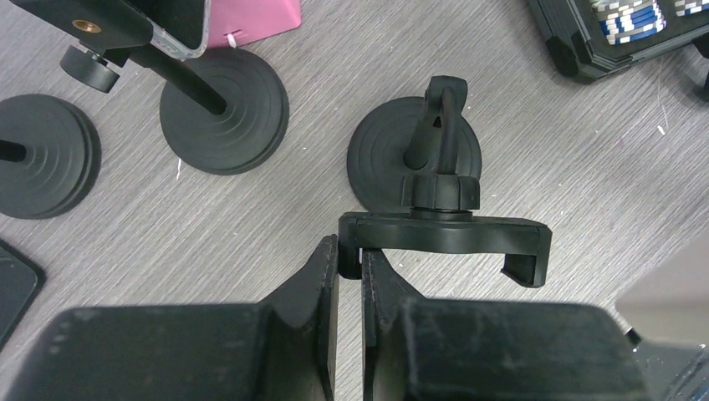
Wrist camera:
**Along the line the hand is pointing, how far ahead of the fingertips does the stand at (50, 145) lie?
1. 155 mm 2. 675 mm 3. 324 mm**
1

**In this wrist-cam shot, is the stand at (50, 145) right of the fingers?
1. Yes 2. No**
2

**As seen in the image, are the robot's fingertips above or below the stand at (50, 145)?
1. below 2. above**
1

